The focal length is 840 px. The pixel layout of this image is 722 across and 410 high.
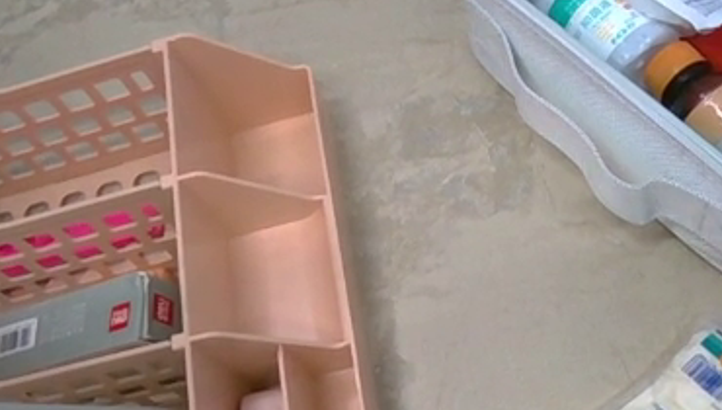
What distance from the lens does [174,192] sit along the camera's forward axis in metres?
0.389

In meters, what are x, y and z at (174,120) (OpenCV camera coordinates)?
(-0.089, -0.039, 0.411)

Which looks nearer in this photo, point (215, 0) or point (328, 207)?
point (328, 207)

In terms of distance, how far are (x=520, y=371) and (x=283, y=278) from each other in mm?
127

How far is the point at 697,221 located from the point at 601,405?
9.5cm

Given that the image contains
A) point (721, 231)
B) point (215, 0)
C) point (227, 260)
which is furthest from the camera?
point (215, 0)

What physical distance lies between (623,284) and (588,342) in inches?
1.39

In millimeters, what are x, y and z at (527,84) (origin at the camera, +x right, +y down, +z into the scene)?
(83, -58, 425)

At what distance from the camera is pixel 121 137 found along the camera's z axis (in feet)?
1.616

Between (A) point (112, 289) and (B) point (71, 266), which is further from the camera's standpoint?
(B) point (71, 266)

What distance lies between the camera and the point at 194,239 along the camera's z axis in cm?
39.0

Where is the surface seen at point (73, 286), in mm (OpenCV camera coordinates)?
(-158, 45, 464)

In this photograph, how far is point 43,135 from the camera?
19.16 inches

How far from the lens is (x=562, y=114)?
409mm

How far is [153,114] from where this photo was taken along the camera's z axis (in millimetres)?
477

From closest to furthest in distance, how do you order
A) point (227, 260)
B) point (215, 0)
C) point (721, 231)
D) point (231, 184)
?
1. point (721, 231)
2. point (231, 184)
3. point (227, 260)
4. point (215, 0)

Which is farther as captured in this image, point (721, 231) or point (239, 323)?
point (239, 323)

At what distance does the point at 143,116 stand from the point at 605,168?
25.3 cm

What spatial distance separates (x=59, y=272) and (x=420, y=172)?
20.0 cm

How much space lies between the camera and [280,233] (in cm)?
43.9

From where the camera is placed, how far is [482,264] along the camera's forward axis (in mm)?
433

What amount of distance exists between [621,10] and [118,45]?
31.9 centimetres

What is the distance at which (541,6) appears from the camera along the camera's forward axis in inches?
17.64
